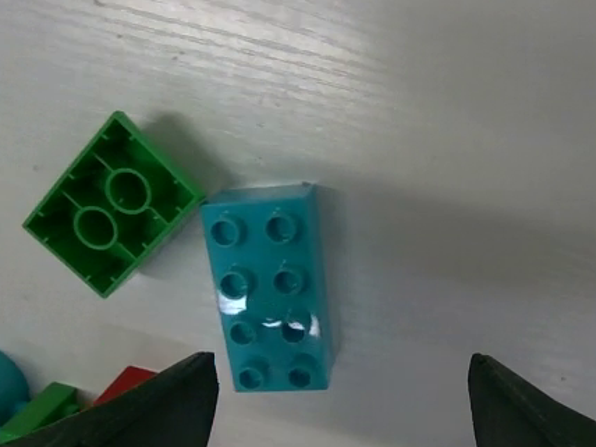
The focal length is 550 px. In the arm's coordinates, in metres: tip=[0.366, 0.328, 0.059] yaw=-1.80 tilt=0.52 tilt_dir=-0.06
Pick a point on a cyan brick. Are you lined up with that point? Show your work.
Cyan brick: at (273, 308)
Going straight down, the gripper lands at: (356, 312)
Gap right in the picture ~ -0.022 m
Gap up in the picture ~ 0.008 m
Picture right, in the arm's axes = (cos(yaw), sin(yaw)) = (cos(-1.80), sin(-1.80)) = (-0.227, -0.974)
Picture up, in the arm's axes = (-sin(yaw), cos(yaw)) = (0.974, -0.227)
Move = gap right * picture right + gap up * picture up = -0.022 * (-0.227, -0.974) + 0.008 * (0.974, -0.227) = (0.013, 0.020) m
Target = tip + move = (0.366, 0.328) + (0.013, 0.020) = (0.379, 0.348) m
Length of the move = sqrt(0.013**2 + 0.020**2) = 0.024 m
Lined up (within 0.02 m)? 0.024 >= 0.02, so no
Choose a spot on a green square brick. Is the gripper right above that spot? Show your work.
Green square brick: at (113, 204)
Going straight down, the gripper lands at: (356, 312)
Gap right in the picture ~ -0.066 m
Gap up in the picture ~ 0.040 m
Picture right, in the arm's axes = (cos(yaw), sin(yaw)) = (cos(-1.80), sin(-1.80)) = (-0.227, -0.974)
Picture up, in the arm's axes = (-sin(yaw), cos(yaw)) = (0.974, -0.227)
Move = gap right * picture right + gap up * picture up = -0.066 * (-0.227, -0.974) + 0.040 * (0.974, -0.227) = (0.054, 0.055) m
Target = tip + move = (0.366, 0.328) + (0.054, 0.055) = (0.420, 0.383) m
Length of the move = sqrt(0.054**2 + 0.055**2) = 0.077 m
Lined up (within 0.02 m)? 0.077 >= 0.02, so no
